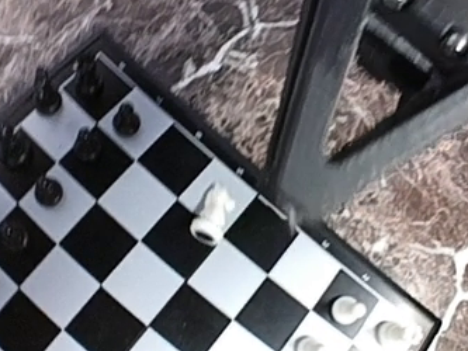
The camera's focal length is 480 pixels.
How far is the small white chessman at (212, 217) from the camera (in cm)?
26.9
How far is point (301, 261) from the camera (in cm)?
26.9
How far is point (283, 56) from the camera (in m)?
0.328
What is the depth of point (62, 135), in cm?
24.4
